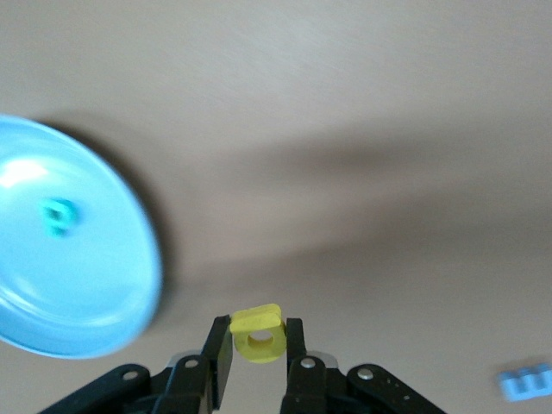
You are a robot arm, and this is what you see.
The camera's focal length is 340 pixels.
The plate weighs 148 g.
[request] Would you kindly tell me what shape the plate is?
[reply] The plate is round, though it is cut off by the left edge of the photo.
[request] what depth is the point at (486, 282) at
I need it in inches. Answer in a sentence.
[reply] I'd say 9.6 in.
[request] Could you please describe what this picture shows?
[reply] A black gripper is at a small yellow piece with a hole in it, above a pale surface with a blue plate holding a small teal piece on the left and a small blue piece at the lower right.
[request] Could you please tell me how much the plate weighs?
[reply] 148 g
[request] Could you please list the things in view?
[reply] Plate, three small coloured pieces, gripper, pale surface
[request] I'm trying to tell which is farther from the camera, the point at (515, 218) or the blue plate located at (95, 285). Answer in a sentence.
[reply] I think the blue plate located at (95, 285).
[request] Please tell me the depth of the point at (124, 348) as seen from the camera. I need it in inches. Tell me briefly.
[reply] About 11.9 in.
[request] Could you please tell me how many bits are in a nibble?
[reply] Four bits
[request] Does the point at (207, 356) lie farther from the camera than the point at (435, 360)?
[reply] No
